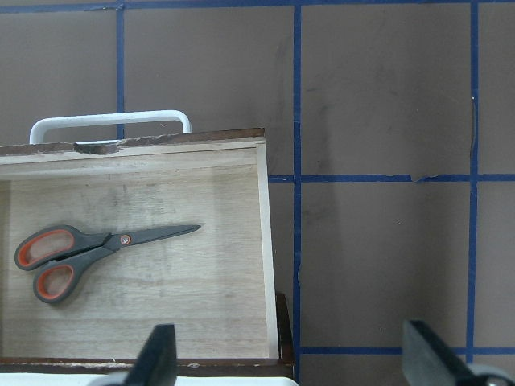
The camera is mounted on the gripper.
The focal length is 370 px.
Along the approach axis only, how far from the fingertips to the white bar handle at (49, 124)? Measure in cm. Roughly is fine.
I'd say 23 centimetres.

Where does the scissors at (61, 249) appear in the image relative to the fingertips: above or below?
In the image, the scissors at (61, 249) is above the fingertips.

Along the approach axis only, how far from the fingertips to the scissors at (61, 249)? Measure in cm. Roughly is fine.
I'd say 23 centimetres.

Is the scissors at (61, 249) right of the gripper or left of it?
Left, no doubt.

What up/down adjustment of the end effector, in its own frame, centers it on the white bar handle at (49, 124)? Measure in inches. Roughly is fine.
Move the gripper 4 inches up.

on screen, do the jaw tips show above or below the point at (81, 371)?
In the photo, the jaw tips are above the point at (81, 371).

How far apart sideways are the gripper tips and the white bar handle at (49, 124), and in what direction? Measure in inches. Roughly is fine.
Close to 9 inches left.

